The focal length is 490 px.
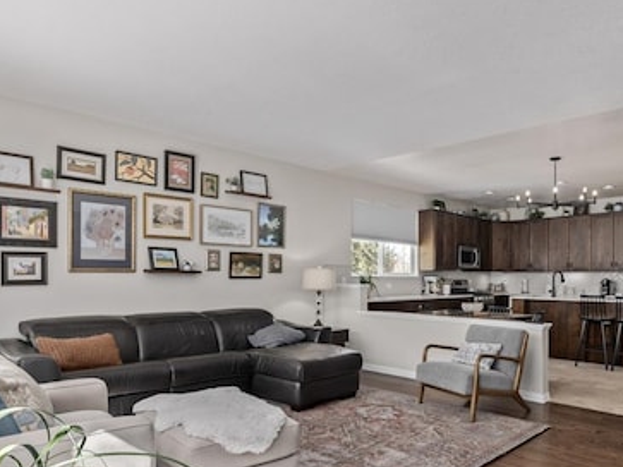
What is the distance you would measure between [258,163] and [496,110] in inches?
115

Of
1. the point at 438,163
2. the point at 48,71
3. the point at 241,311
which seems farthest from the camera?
the point at 438,163

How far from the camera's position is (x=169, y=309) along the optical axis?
519 centimetres

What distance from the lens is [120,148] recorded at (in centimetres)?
495

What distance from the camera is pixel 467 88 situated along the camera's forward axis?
3.74m

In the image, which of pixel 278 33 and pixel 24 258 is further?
pixel 24 258

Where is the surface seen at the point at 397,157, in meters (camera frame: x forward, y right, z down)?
(6.10, 1.06, -0.91)

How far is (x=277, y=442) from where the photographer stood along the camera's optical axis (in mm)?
2448

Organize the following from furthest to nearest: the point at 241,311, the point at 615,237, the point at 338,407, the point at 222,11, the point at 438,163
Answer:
the point at 615,237 > the point at 438,163 > the point at 241,311 > the point at 338,407 > the point at 222,11

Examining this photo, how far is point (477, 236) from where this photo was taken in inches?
374

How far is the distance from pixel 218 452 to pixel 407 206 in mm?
6674

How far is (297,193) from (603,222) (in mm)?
5603

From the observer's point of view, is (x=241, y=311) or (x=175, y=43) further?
(x=241, y=311)

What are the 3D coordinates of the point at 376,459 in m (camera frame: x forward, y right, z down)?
(3.16, 0.44, 1.51)

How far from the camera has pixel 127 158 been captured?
16.4ft

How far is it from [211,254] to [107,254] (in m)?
1.16

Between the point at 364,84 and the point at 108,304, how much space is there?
3.12 metres

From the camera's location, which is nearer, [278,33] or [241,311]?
[278,33]

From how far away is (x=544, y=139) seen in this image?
17.3ft

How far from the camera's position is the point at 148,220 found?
5.08 meters

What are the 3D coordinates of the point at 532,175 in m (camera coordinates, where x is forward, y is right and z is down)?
(7.07, 3.19, -0.81)

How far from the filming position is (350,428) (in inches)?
150

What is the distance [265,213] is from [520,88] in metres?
3.31
